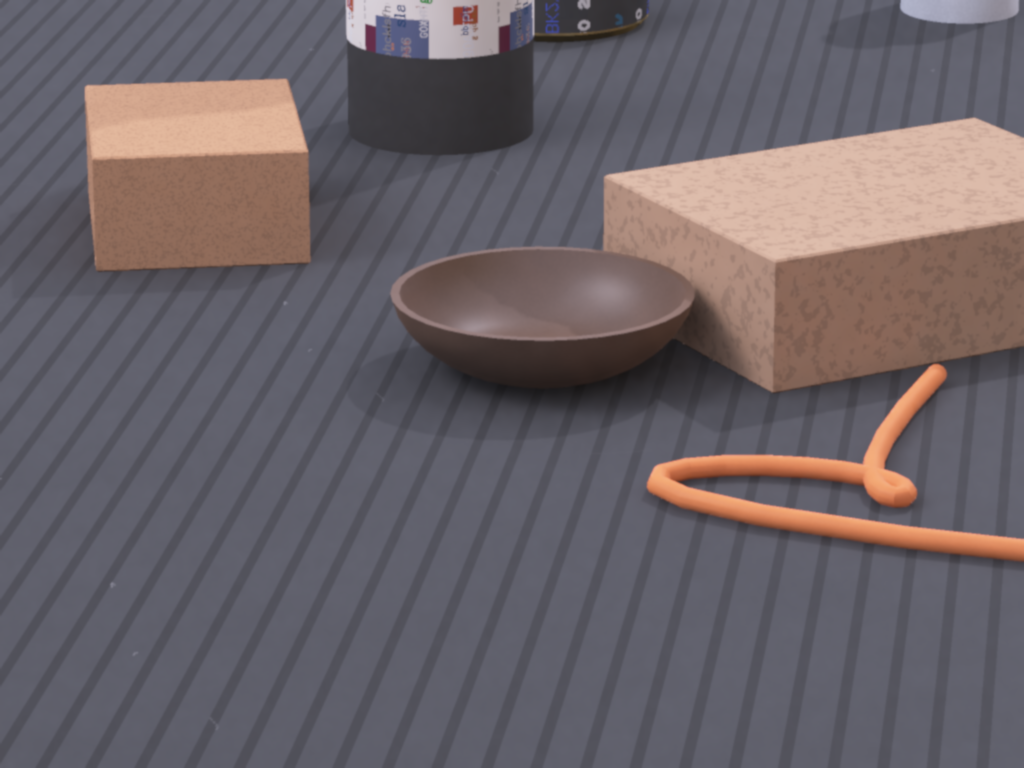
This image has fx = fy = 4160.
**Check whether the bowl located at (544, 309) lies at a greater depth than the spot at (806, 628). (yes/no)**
yes

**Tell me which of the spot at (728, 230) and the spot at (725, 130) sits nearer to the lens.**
the spot at (728, 230)

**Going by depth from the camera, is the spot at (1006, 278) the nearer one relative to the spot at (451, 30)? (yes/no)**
yes

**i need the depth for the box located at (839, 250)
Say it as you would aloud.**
one hundred thirty-nine centimetres

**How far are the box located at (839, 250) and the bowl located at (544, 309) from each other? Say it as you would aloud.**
twelve centimetres

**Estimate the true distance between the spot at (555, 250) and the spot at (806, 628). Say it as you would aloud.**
twenty-nine centimetres

